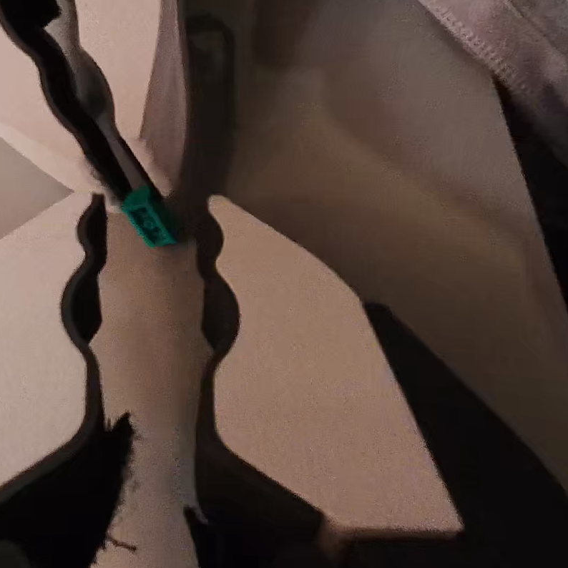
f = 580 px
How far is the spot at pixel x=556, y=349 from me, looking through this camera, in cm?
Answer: 13.4
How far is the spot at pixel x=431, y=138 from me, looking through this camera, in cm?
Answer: 15.3
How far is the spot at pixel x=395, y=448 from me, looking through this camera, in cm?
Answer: 7.8
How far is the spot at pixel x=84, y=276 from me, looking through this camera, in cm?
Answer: 9.5
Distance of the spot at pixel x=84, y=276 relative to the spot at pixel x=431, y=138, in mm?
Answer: 96
